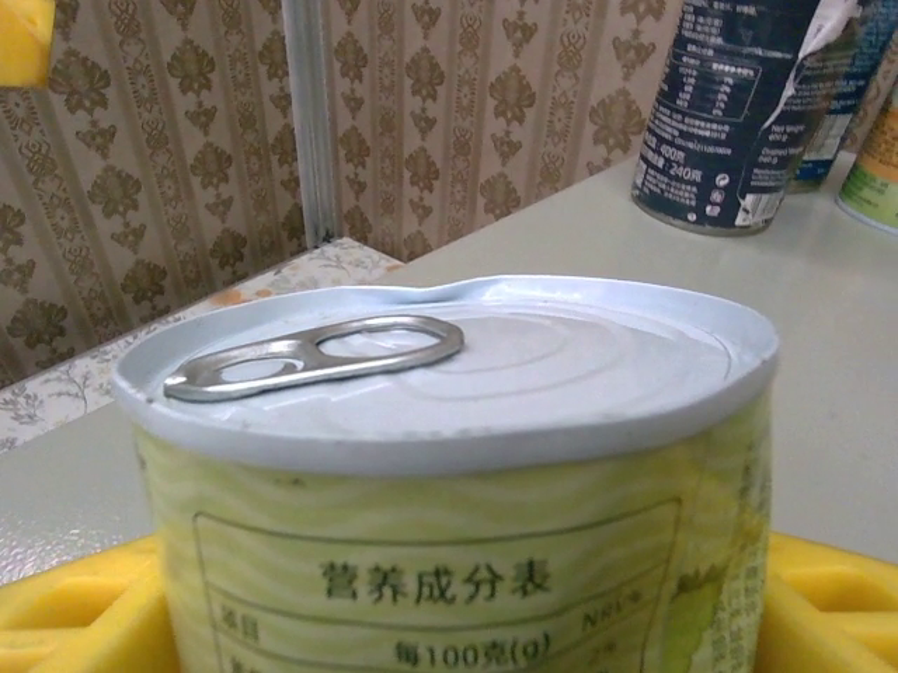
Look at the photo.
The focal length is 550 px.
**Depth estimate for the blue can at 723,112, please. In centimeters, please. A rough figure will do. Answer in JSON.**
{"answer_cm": 23}

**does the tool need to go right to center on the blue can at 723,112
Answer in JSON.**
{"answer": true}

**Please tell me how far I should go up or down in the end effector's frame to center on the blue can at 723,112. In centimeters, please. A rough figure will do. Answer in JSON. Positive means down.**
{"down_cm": -6}

